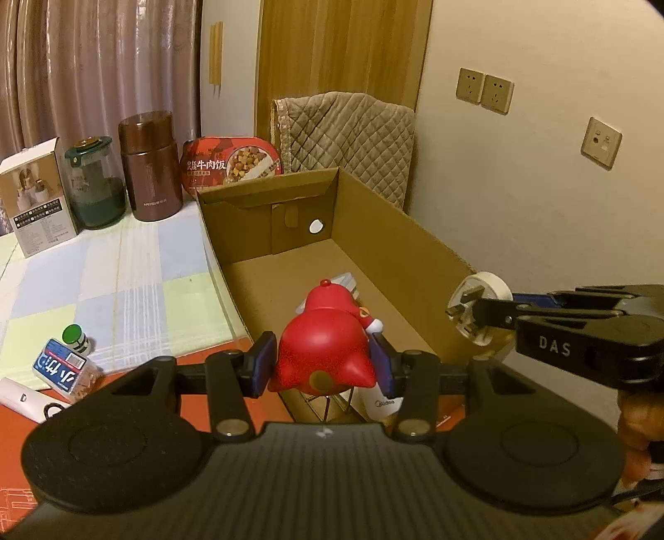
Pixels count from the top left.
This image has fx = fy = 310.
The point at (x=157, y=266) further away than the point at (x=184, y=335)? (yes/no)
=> Yes
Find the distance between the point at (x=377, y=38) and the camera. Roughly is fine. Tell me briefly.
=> Roughly 0.65 m.
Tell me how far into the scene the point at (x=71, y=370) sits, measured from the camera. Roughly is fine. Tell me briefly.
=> About 0.24 m.
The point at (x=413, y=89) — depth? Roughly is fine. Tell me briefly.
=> About 0.80 m from the camera.
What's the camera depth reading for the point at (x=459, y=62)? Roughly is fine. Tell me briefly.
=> Around 0.66 m.
